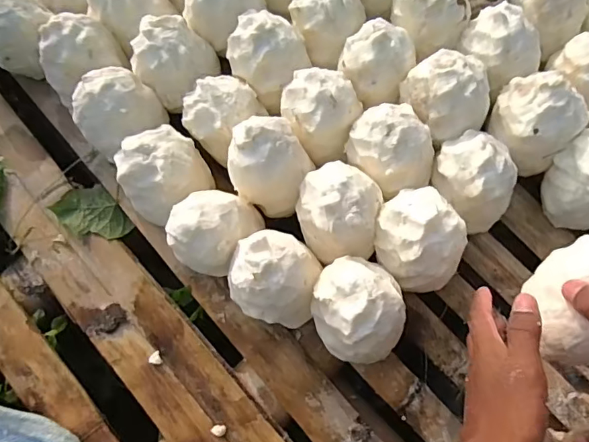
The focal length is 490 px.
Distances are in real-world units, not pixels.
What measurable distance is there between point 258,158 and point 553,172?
309 mm

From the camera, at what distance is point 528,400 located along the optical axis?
0.324 m

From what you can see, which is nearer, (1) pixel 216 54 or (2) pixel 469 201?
(2) pixel 469 201

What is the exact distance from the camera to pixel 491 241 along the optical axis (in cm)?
54.0

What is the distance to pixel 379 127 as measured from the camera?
46.5 centimetres

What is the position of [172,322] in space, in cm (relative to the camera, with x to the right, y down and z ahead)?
(-13.1, 10.9, 53.1)

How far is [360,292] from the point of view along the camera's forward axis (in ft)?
1.413

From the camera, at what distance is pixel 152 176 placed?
1.552 ft

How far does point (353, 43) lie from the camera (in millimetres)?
514

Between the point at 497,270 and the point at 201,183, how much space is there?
1.094 feet

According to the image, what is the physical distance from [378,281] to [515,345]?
13.1cm

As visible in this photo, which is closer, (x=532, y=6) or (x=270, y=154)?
(x=270, y=154)

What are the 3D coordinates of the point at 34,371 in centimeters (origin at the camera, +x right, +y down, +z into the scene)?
(-27.3, 15.8, 52.1)

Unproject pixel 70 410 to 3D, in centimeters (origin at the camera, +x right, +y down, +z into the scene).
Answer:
(-23.0, 19.6, 51.0)

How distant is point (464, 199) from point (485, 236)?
3.43 inches

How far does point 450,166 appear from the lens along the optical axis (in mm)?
478

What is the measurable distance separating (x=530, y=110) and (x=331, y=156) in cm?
19.8

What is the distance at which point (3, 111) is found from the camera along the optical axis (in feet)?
1.987

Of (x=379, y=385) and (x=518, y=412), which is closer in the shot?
(x=518, y=412)

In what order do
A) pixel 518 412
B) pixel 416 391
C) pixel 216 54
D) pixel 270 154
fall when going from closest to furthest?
pixel 518 412 < pixel 270 154 < pixel 416 391 < pixel 216 54

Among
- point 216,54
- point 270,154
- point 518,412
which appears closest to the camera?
point 518,412

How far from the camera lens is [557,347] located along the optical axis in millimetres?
391

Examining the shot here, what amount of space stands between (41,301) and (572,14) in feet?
2.193
